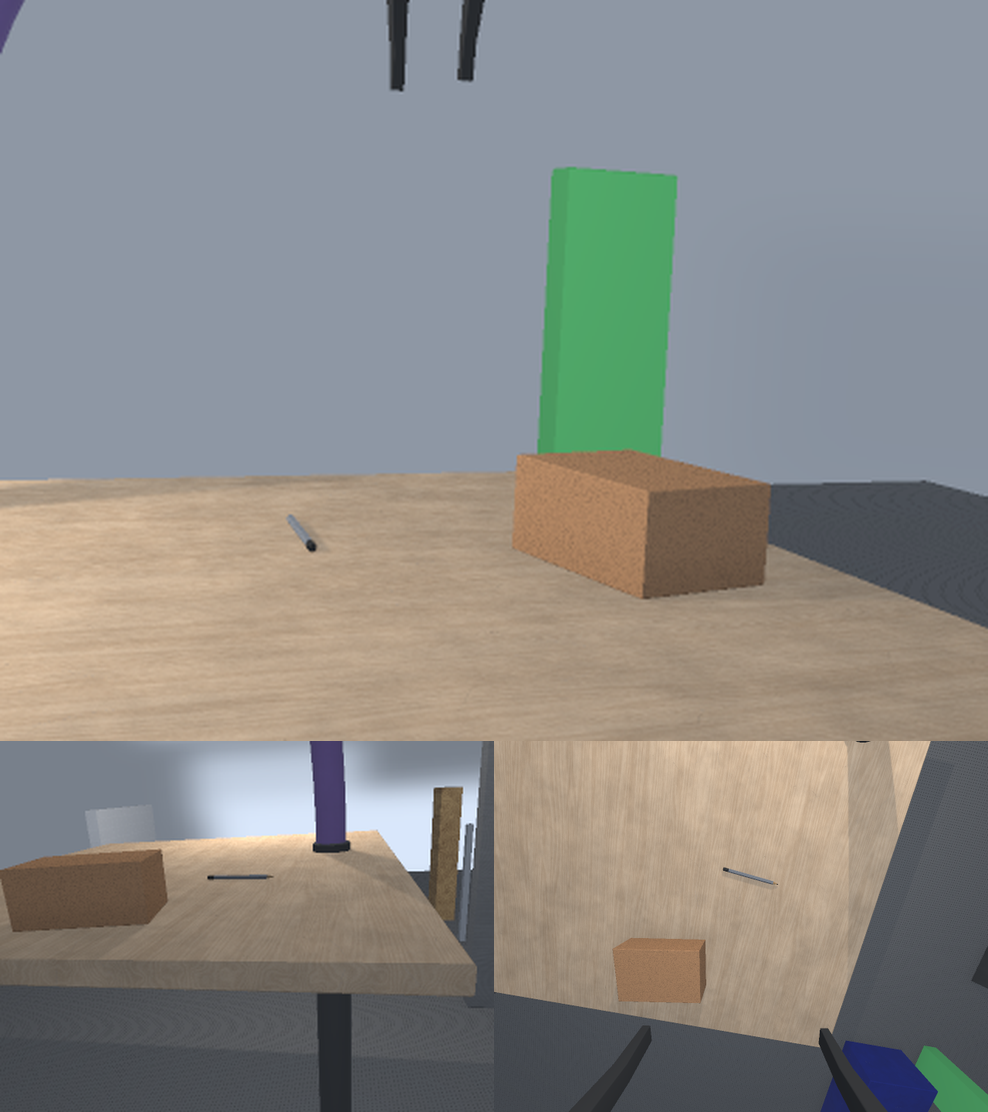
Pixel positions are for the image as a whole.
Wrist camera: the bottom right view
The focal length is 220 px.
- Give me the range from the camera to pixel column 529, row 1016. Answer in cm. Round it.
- Somewhere near 154 centimeters.
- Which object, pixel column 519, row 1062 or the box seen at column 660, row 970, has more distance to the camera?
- Pixel column 519, row 1062 is further.
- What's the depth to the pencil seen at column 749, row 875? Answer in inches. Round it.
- 19 inches or so.
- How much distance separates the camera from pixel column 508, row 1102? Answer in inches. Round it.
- 67 inches from the camera.
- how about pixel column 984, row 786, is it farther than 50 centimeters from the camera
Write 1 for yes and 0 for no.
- 1
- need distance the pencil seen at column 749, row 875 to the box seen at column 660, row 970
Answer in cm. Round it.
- It comes to 27 centimeters.
